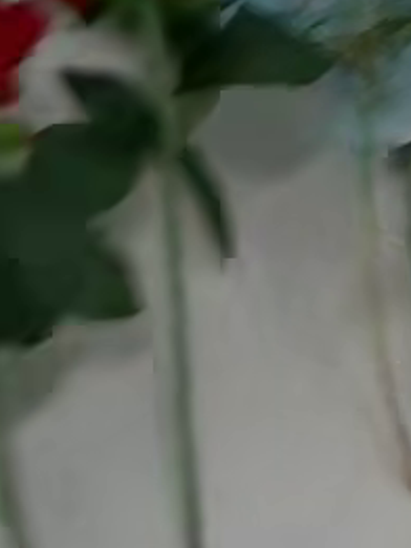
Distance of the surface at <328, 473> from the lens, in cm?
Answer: 40.5 cm
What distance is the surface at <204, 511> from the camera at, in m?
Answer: 0.366 m
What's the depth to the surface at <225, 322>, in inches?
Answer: 15.4 in
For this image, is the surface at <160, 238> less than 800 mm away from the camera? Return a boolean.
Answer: True
